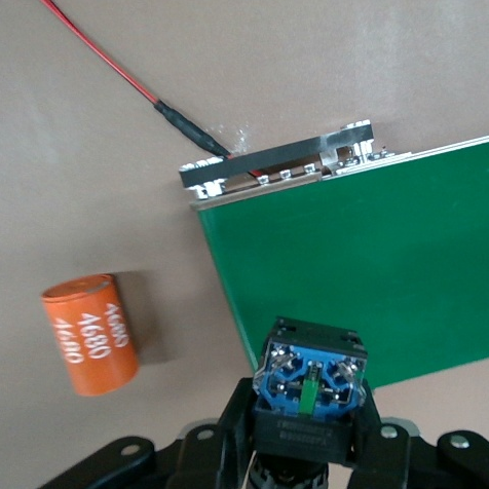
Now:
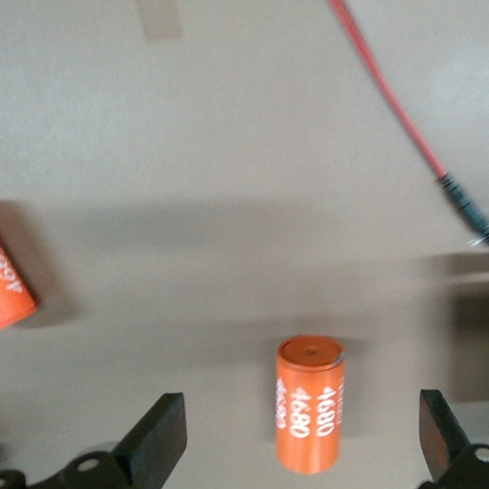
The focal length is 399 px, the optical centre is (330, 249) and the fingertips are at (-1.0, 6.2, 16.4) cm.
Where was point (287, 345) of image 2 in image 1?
[57, 286]
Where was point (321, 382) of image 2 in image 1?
[77, 309]
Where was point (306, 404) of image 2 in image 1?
[70, 332]
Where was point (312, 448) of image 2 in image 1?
[92, 370]
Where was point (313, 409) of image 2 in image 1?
[79, 335]
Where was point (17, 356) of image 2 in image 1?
out of view
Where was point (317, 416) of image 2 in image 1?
[85, 341]
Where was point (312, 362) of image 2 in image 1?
[67, 293]
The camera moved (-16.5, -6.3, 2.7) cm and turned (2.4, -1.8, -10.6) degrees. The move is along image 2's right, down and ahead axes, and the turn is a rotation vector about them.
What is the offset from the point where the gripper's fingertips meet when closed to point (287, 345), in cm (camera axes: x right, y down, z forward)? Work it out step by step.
Match in image 1: (57, 286)
Lens distortion: small
With the camera's turn undone = (57, 286) rotated by (-2.4, 1.8, 10.6) degrees = (71, 253)
Disparity in x = 71 - 287 = -216 px
Pixels from centre = 71 - 330 = -259 px
Depth = (focal length * move right - pixels from centre * move ahead) / disparity = (399 * (-16.5) - (-259) * 2.7) / (-216) = (-6583.5 - (-699.3)) / (-216) = -5884.2 / (-216) = 27.2 cm
Right of the camera = (x - centre x) * depth / focal length = (287 - 330) * 27.2 / 399 = -2.9 cm
Down from the camera = (y - centre y) * depth / focal length = (345 - 249) * 27.2 / 399 = 6.5 cm
Offset = (right, down, depth) - fingertips = (-2.9, 6.5, 27.2) - (-1.0, 6.2, 16.4) = (-1.9, 0.3, 10.8) cm
Would the fingertips close on that exact spot? no
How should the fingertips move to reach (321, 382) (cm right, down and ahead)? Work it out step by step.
Match in image 1: (77, 309)
Lens distortion: small
With the camera's turn undone = (77, 309) rotated by (-2.4, 1.8, 10.6) degrees = (85, 279)
Disparity in x = 85 - 321 = -236 px
Pixels from centre = 85 - 330 = -245 px
Depth = (focal length * move right - pixels from centre * move ahead) / disparity = (399 * (-16.5) - (-245) * 2.7) / (-236) = (-6583.5 - (-661.5)) / (-236) = -5922 / (-236) = 25.1 cm
Right of the camera = (x - centre x) * depth / focal length = (321 - 330) * 25.1 / 399 = -0.6 cm
Down from the camera = (y - centre y) * depth / focal length = (382 - 249) * 25.1 / 399 = 8.4 cm
Offset = (right, down, depth) - fingertips = (-0.6, 8.4, 25.1) - (-1.0, 6.2, 16.4) = (0.4, 2.2, 8.7) cm
Would the fingertips close on that exact spot? no
